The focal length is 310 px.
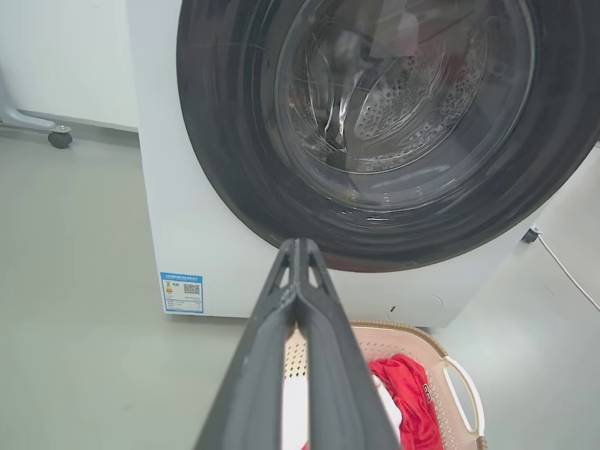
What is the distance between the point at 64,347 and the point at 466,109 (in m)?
0.727

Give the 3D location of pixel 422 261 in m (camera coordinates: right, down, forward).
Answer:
(0.192, 0.058, 0.480)

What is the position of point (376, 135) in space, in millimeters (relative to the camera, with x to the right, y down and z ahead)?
(106, -123, 428)

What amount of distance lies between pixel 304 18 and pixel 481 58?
21.4 centimetres

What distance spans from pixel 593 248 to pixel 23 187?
7.092 ft

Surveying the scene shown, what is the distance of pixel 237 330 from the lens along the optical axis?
61.8cm

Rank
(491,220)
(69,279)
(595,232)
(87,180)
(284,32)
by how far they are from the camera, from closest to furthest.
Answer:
1. (284,32)
2. (491,220)
3. (69,279)
4. (87,180)
5. (595,232)

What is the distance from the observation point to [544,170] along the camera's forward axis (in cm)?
39.7

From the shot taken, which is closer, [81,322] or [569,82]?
[569,82]

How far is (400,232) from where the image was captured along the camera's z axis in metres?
0.460

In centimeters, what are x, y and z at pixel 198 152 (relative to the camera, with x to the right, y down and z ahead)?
(-12.5, -8.8, 37.9)

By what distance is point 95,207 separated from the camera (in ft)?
2.543

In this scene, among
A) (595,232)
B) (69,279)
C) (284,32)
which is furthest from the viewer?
(595,232)

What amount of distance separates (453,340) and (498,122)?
0.559 metres

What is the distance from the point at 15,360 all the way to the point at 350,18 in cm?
69.0

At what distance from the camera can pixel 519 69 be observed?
35.9cm

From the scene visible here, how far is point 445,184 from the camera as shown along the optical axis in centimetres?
45.0

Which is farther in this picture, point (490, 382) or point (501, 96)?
point (490, 382)

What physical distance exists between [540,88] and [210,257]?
20.21 inches

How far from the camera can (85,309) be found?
56.3 cm

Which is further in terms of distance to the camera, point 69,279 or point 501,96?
point 69,279

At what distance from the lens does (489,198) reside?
1.418 feet

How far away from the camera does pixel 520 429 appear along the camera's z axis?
603 mm
